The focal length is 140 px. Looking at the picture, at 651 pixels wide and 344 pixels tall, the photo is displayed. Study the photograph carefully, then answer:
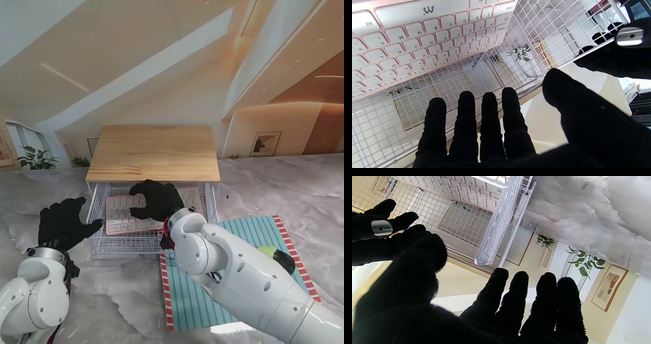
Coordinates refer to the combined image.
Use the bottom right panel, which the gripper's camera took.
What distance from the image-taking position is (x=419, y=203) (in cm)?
53.6

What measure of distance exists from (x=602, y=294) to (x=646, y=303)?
13.2 centimetres

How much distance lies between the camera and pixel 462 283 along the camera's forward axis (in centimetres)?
47.6

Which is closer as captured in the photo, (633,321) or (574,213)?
(574,213)

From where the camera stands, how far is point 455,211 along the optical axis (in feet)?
1.734

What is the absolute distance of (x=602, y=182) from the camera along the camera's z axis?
18.3 cm

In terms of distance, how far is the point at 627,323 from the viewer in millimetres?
461

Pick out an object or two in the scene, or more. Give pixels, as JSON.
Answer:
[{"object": "white wire drawer", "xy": [493, 237]}]

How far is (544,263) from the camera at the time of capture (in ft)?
1.623

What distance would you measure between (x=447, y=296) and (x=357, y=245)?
0.346 metres

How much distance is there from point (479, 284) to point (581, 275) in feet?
1.253

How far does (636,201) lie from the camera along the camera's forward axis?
0.618 feet

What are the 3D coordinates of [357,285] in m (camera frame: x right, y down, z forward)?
(-0.534, 0.092, 0.485)

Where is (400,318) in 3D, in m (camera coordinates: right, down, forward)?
(-0.037, 0.022, 0.048)

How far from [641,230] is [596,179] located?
146 mm

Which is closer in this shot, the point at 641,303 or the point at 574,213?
the point at 574,213

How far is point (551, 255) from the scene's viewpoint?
1.664 feet

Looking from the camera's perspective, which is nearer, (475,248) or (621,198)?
(621,198)
